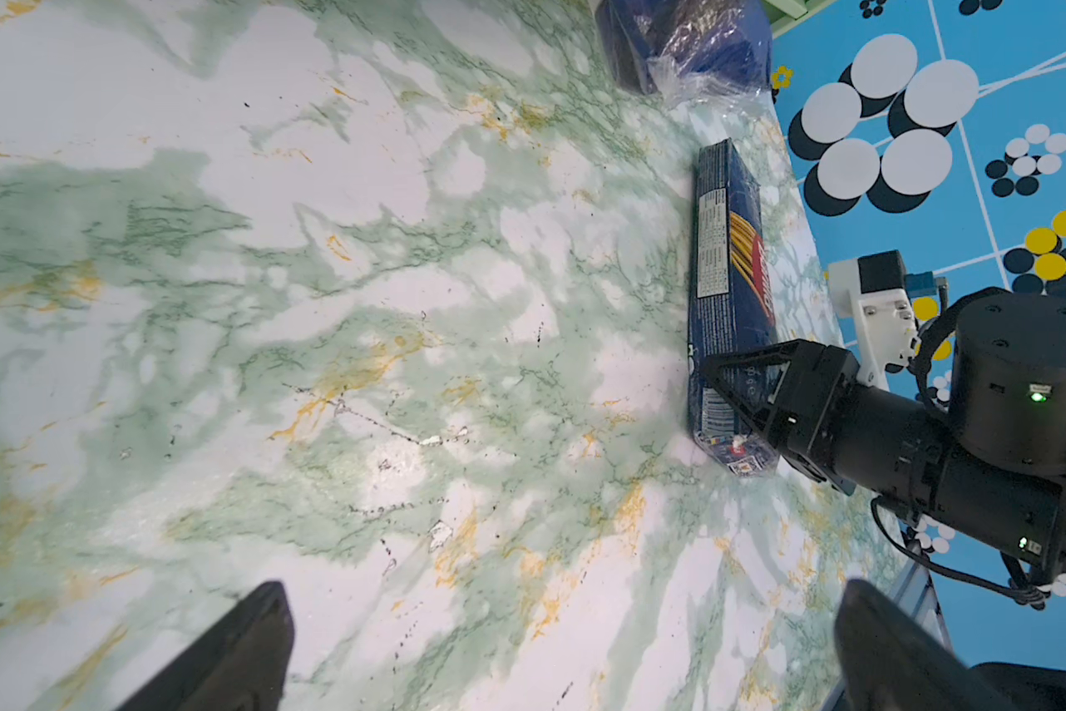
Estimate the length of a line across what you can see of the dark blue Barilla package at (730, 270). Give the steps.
Actual size ≈ 27.5 cm
Edges: (729, 139), (733, 471)
Size in the image = √((733 - 729)² + (471 - 139)²) = 332 px
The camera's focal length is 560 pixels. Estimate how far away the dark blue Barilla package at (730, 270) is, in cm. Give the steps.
Depth = focal length × actual size / size in the image = 560 × 27.5 / 332 = 46.4 cm
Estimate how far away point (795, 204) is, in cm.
73.0
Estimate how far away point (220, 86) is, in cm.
21.7
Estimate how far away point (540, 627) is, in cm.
25.8
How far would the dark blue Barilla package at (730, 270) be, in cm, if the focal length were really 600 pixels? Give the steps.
Depth = focal length × actual size / size in the image = 600 × 27.5 / 332 = 49.7 cm
